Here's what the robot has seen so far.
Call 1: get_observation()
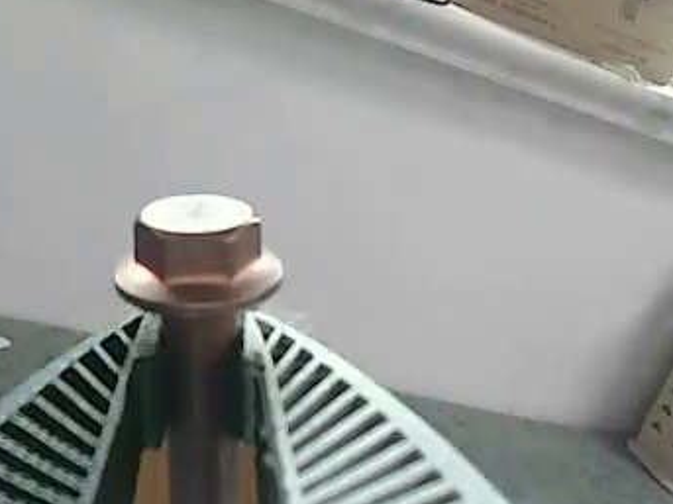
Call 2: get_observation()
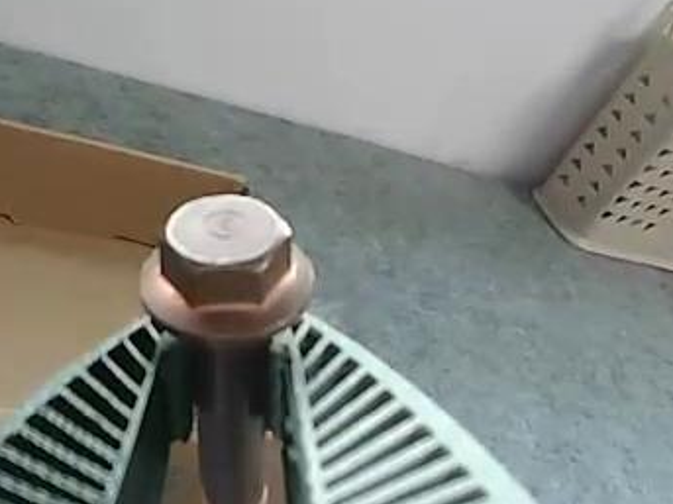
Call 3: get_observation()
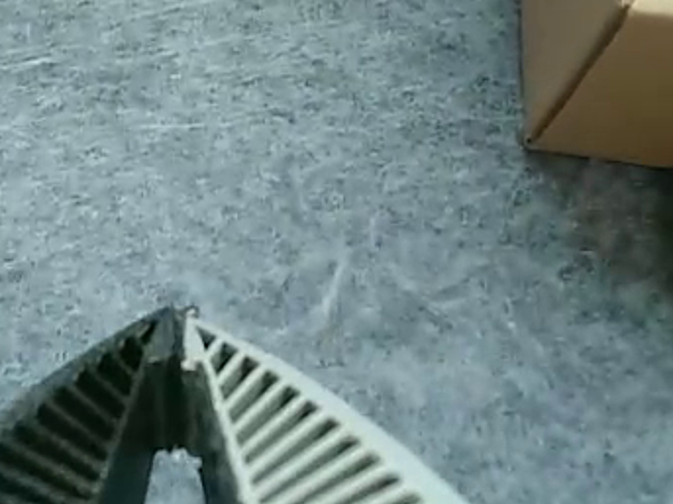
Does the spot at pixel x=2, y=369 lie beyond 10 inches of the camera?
No.

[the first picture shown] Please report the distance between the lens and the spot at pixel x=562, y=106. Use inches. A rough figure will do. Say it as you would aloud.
Twenty-two inches.

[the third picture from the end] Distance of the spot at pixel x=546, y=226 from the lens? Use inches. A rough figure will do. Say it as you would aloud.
Twenty-four inches.

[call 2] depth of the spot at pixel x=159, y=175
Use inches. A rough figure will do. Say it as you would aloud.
Sixteen inches.

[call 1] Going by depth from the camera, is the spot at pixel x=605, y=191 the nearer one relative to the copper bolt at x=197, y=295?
No.

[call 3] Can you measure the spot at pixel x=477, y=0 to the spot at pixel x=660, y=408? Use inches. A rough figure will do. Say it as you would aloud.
Four inches.

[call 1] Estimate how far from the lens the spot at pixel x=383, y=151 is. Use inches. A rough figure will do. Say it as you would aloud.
Twenty-two inches.

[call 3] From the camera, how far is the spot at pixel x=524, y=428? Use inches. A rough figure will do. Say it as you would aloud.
Seven inches.

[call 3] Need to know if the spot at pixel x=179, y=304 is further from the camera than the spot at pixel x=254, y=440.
Yes.

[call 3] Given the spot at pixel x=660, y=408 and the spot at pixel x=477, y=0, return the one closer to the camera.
The spot at pixel x=660, y=408.

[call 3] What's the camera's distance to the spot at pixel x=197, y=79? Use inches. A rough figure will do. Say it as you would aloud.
Eight inches.

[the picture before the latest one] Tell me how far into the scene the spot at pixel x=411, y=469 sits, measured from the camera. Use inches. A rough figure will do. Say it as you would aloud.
Four inches.

